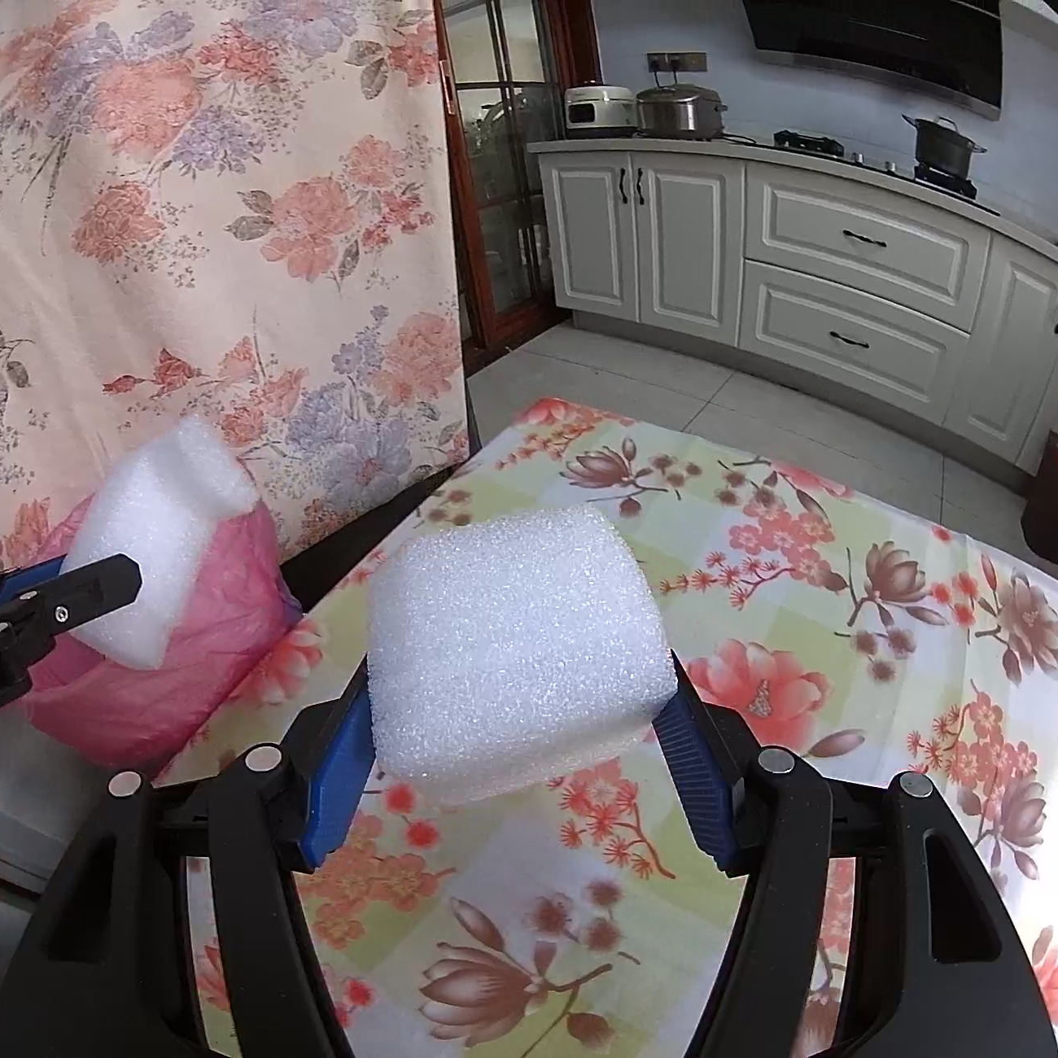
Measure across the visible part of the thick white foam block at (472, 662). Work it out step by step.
Real size ≈ 6.1 cm
Edge pixels: (370, 686), (661, 620)
Apparent size = sqrt((661 - 370)^2 + (686 - 620)^2) = 298 px
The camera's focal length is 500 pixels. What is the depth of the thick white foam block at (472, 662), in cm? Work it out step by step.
Distance from the camera = focal length * real size / apparent size = 500 * 6.1 / 298 = 10.2 cm
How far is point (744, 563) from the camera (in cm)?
28.2
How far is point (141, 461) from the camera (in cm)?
16.8
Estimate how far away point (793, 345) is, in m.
1.331
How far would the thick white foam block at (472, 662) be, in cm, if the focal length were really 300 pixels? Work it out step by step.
Distance from the camera = focal length * real size / apparent size = 300 * 6.1 / 298 = 6.1 cm
